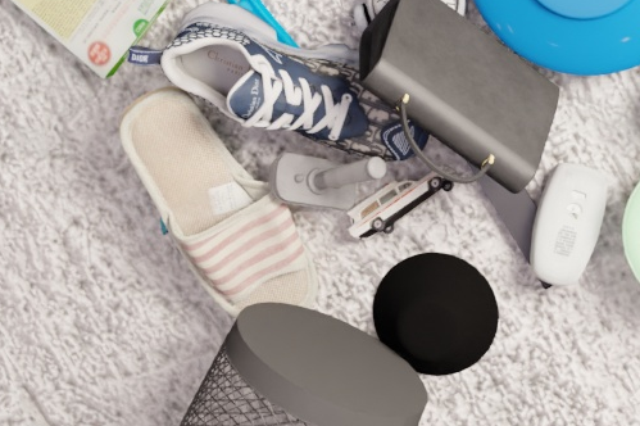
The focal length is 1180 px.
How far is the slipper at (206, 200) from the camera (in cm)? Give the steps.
Edges: (149, 93), (303, 306)
Real size parallel to the image plane ≈ 24.8 cm
Size in pixels = sqrt((303 - 149)^2 + (306 - 93)^2) = 263 px
Depth = focal length * real size / size in pixels = 1180 * 24.8 / 263 = 111.3 cm
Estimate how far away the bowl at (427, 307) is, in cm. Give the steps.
Edges: (372, 314), (498, 314)
Real size parallel to the image plane ≈ 12.0 cm
Size in pixels = 498 - 372 = 126 px
Depth = focal length * real size / size in pixels = 1180 * 12.0 / 126 = 112.4 cm
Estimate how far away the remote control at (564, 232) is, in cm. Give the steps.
Edges: (580, 164), (553, 286)
Real size parallel to the image plane ≈ 11.6 cm
Size in pixels = sqrt((580 - 553)^2 + (286 - 164)^2) = 125 px
Depth = focal length * real size / size in pixels = 1180 * 11.6 / 125 = 109.5 cm
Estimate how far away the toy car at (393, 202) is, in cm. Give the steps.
Edges: (350, 235), (440, 176)
Real size parallel to the image plane ≈ 10.3 cm
Size in pixels = sqrt((440 - 350)^2 + (235 - 176)^2) = 108 px
Depth = focal length * real size / size in pixels = 1180 * 10.3 / 108 = 112.5 cm
